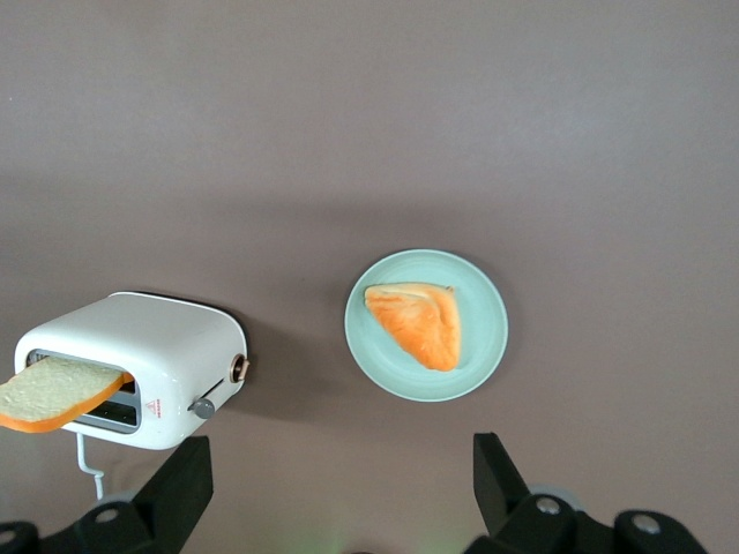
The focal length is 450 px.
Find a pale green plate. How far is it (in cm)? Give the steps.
Position in the image: (485, 346)
Endpoints: (344, 326), (507, 326)
Span in pixels = 507 - 344 = 163 px
True span: about 20.1 cm
Distance from the camera = focal length * true span / span in pixels = 450 * 20.1 / 163 = 55.5 cm
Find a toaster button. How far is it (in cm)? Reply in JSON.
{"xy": [202, 409], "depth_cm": 49.5}
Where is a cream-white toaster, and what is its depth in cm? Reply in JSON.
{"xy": [140, 365], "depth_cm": 47.7}
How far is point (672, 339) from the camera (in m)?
0.515
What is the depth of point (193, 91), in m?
0.556
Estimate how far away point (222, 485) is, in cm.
70.8
